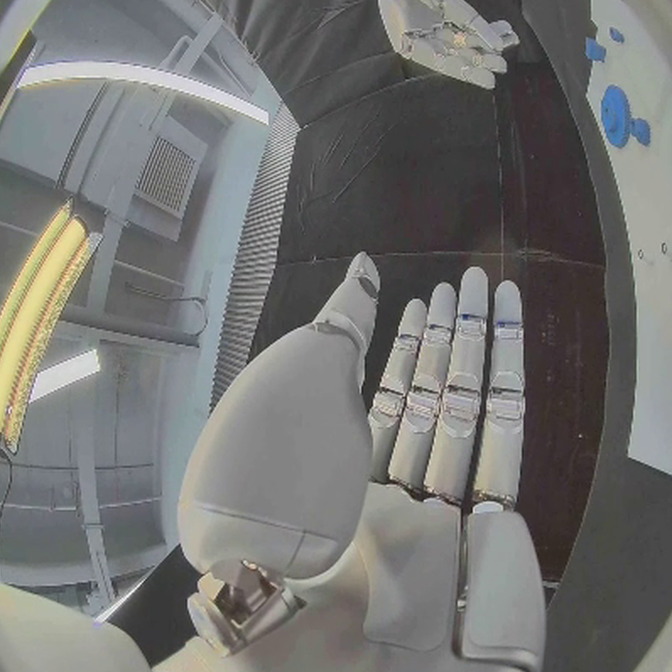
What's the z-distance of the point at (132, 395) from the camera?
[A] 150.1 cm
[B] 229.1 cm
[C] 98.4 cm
A
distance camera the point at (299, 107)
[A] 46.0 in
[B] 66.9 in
A
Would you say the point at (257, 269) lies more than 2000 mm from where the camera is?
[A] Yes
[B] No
B
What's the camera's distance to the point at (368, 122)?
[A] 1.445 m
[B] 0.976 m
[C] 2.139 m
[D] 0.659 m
B
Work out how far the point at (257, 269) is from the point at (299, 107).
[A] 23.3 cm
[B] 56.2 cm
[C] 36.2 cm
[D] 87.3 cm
D
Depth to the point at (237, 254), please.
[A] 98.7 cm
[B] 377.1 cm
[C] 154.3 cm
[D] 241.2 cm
C
